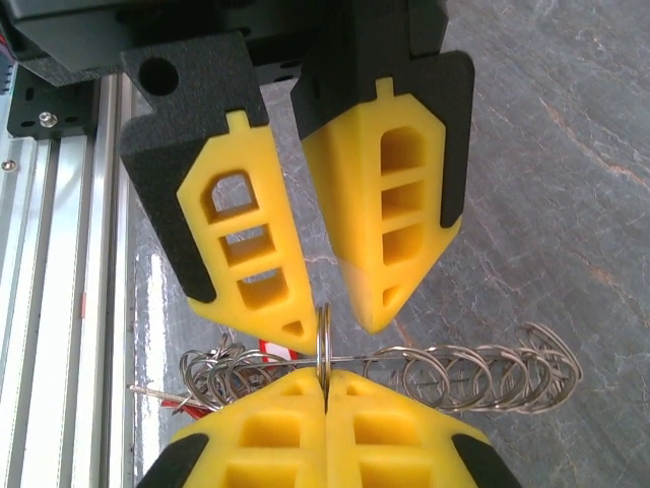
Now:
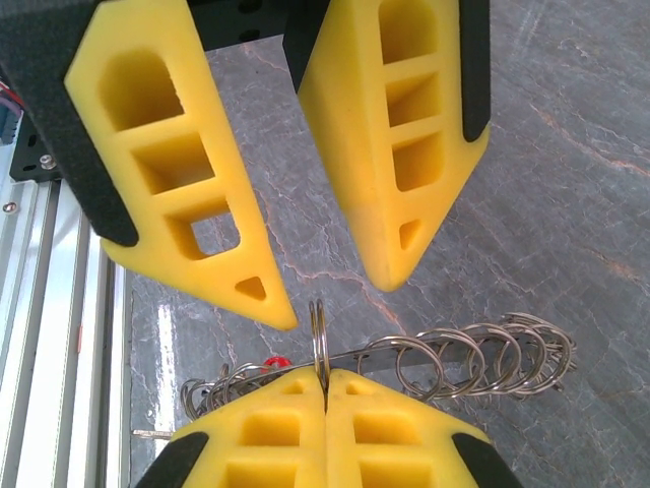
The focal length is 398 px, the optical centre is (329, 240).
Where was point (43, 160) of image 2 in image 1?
[42, 117]
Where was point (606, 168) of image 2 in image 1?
[604, 172]
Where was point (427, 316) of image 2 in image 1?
[418, 308]
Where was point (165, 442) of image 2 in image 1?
[166, 409]
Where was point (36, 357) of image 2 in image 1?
[41, 320]
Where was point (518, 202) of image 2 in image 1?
[516, 201]
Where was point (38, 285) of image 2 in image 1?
[40, 248]
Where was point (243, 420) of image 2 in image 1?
on the gripper
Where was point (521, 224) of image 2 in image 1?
[516, 223]
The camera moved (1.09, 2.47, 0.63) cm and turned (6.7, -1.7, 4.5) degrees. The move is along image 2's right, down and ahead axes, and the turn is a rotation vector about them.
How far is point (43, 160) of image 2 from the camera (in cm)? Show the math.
Same point in image 1: (42, 117)
Lens distortion: small
Without the rotation = (42, 117) rotated by (-6.7, 1.7, -4.5) degrees = (60, 189)
Shift in y = 189 − 160 = 29 px
Pixels from centre = 189 − 240 = -51 px
Depth = (focal length × move down − pixels from centre × move ahead) / shift = (398 × 2.47 − (-51) × 0.63) / 29 = (983.06 − (-32.13)) / 29 = 1015.19 / 29 = 35.0 cm
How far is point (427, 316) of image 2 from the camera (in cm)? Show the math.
Same point in image 1: (418, 308)
Lens distortion: small
Without the rotation = (418, 308) rotated by (-6.7, 1.7, -4.5) degrees = (440, 350)
Shift in y = 350 − 316 = 34 px
Pixels from centre = 350 − 240 = 110 px
Depth = (focal length × move down − pixels from centre × move ahead) / shift = (398 × 2.47 − 110 × 0.63) / 34 = (983.06 − 69.3) / 34 = 913.76 / 34 = 26.9 cm
